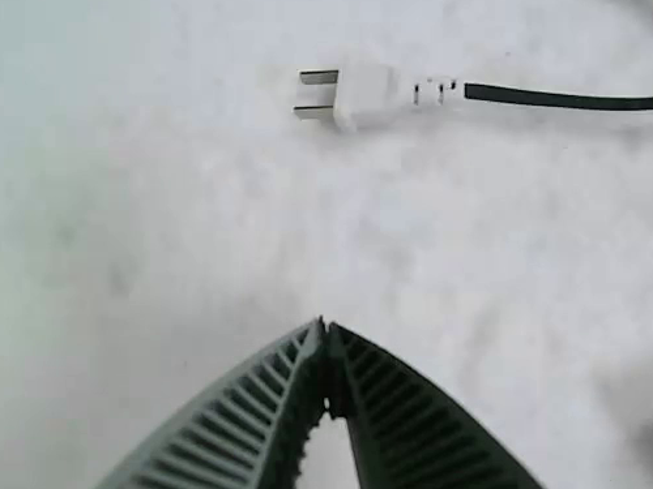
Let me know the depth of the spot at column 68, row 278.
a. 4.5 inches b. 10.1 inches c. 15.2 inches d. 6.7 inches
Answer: d
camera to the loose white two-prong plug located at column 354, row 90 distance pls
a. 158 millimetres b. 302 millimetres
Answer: a
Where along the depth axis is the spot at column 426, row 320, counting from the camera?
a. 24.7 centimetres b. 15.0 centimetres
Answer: b
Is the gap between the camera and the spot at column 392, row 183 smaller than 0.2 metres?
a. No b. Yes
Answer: b
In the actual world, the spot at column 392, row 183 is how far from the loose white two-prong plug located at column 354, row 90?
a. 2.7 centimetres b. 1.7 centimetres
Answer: a
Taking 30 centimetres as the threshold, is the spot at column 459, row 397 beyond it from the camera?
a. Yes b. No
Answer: b
